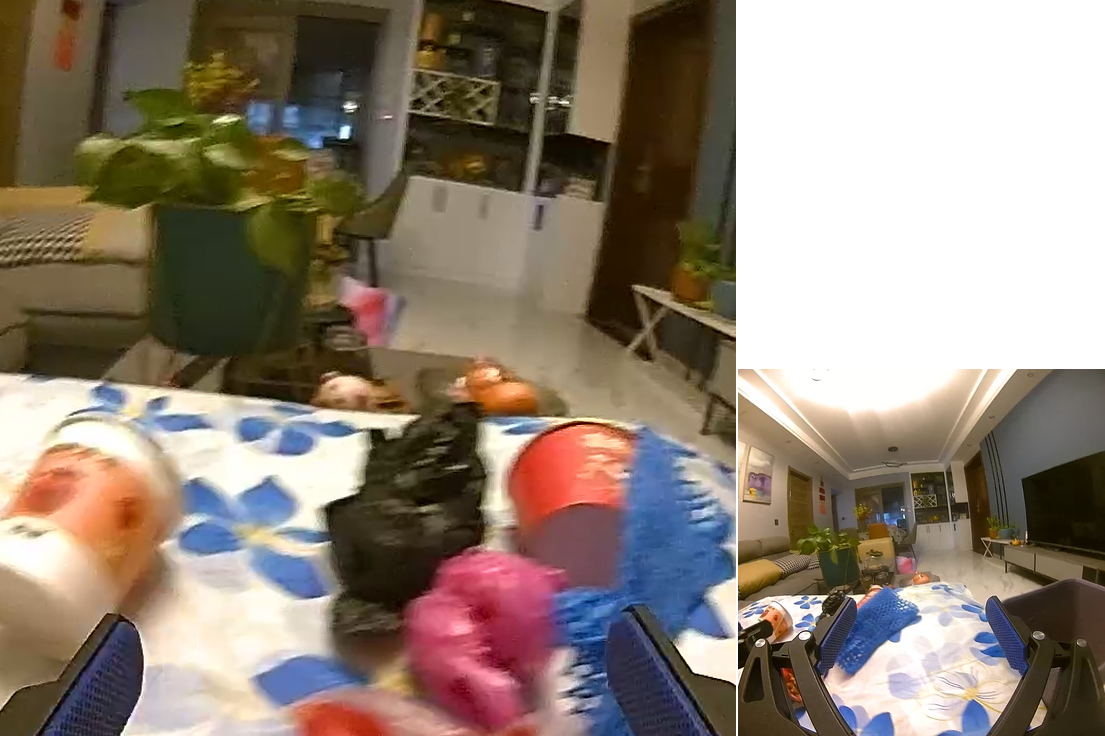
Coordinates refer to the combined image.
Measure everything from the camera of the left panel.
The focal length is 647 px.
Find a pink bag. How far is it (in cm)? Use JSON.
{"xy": [484, 628], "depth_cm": 21.9}
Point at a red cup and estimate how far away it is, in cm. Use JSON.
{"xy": [574, 491], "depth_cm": 26.7}
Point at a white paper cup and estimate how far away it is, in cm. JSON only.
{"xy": [72, 528], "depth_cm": 20.4}
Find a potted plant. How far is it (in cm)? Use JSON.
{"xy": [225, 253], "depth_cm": 56.5}
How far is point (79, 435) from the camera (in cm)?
23.5
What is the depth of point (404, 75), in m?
4.170
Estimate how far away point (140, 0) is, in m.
3.730
